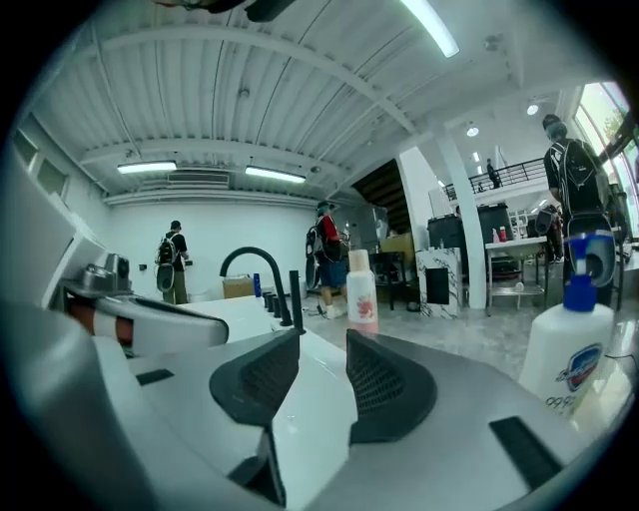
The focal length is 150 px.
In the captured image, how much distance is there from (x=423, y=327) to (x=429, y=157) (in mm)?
5049

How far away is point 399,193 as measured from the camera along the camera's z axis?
3378 millimetres

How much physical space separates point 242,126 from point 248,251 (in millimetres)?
2492

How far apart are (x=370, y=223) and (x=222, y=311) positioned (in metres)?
3.157

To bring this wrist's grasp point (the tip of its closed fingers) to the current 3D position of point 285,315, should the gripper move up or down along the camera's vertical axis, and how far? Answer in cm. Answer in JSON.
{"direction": "down", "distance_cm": 16.2}

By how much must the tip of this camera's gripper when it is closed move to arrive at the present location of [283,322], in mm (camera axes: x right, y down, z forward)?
(-132, 189, 400)

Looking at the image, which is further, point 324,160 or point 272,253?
point 272,253

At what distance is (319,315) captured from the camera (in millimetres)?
2313

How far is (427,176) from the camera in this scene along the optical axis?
320.9cm

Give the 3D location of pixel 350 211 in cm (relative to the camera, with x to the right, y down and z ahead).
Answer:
(108.9, -166.7, 546.0)

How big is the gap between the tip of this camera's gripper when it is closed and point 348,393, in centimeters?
20.9

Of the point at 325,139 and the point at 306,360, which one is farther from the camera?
the point at 325,139

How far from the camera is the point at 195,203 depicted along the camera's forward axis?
2.854m

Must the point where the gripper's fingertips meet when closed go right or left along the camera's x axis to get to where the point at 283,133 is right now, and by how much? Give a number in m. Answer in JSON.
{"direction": "left", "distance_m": 0.627}

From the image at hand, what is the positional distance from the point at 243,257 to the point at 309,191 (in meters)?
2.563

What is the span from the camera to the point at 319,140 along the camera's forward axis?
2.299 meters

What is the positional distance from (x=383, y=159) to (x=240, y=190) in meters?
3.594

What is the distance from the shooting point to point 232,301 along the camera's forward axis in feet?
3.283

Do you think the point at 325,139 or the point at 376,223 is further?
the point at 376,223

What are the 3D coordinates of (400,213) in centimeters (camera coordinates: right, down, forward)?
(221.5, -119.4, 386.9)

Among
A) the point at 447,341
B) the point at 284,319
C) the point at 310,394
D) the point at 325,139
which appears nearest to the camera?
the point at 310,394

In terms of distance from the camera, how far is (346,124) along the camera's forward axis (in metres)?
1.961

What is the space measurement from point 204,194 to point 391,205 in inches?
182.21

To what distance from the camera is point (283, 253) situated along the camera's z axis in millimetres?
3994

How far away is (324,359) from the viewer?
307 mm

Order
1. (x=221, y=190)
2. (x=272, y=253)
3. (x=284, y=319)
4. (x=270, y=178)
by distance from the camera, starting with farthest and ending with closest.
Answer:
(x=272, y=253), (x=270, y=178), (x=221, y=190), (x=284, y=319)

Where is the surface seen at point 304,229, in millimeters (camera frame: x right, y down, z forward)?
(-525, -784, 4389)
